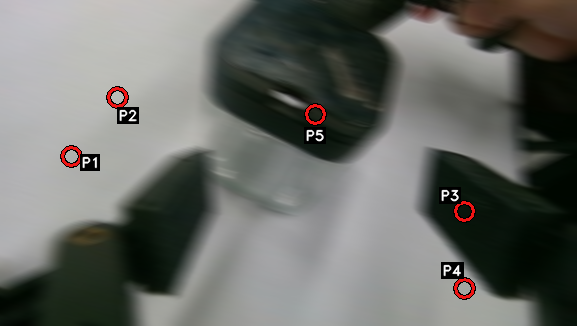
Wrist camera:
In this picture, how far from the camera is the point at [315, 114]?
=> In camera coordinates, the point at [315, 114] has a depth of 10.9 cm.
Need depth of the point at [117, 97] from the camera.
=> From the lens, the point at [117, 97] is about 18.5 cm away.
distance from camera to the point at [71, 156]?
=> In this image, the depth of the point at [71, 156] is roughly 15.8 cm.
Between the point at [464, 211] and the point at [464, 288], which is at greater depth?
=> Between the point at [464, 211] and the point at [464, 288], the object deeper in the scene is the point at [464, 288].
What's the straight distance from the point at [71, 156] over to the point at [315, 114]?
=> Going straight from the point at [71, 156] to the point at [315, 114] covers 13.7 cm.
